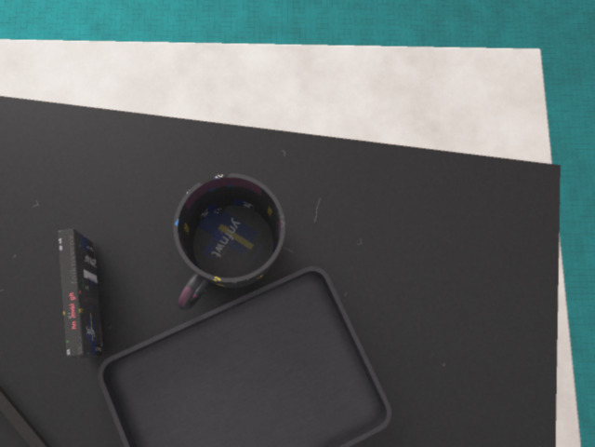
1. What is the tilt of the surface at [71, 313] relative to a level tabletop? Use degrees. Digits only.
0
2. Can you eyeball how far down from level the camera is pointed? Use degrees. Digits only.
77
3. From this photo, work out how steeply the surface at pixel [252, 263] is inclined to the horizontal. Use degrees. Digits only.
0
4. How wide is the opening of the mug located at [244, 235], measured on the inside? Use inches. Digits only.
3.5
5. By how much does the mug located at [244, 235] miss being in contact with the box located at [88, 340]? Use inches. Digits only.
3.2
